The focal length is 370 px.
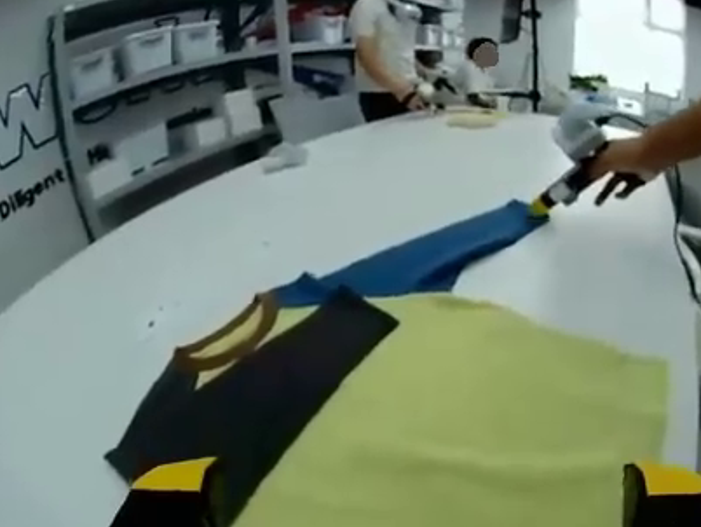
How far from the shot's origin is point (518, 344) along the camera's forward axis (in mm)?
306

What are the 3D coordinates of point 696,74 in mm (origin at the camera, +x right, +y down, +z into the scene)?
(4537, -2947, 2944)

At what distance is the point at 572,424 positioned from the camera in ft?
0.72

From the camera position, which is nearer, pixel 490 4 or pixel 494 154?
pixel 494 154

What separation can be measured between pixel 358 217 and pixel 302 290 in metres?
0.22

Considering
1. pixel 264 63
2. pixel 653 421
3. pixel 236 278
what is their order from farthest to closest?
1. pixel 264 63
2. pixel 236 278
3. pixel 653 421

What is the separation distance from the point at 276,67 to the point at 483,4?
374.4 cm

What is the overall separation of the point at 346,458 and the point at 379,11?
1873mm

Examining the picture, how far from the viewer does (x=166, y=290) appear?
1.665 ft

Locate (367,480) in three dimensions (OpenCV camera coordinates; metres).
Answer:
(0.005, 0.145, 0.220)

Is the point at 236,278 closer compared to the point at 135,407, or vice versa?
the point at 135,407

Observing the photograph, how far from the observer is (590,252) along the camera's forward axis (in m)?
0.43

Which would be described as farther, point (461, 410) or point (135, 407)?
point (135, 407)

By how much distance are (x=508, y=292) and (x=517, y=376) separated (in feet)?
0.41

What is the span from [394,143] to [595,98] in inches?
113.13

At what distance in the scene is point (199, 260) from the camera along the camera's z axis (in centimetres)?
57.1

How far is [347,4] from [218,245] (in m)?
3.46

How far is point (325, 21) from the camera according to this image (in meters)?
2.55

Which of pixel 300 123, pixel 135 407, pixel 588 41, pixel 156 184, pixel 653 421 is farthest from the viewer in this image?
pixel 588 41

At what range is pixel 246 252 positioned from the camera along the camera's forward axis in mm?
568

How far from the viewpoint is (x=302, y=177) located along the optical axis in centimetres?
89.9

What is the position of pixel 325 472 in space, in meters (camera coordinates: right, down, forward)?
(-0.024, 0.143, 0.230)

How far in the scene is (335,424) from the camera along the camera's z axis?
26.5cm
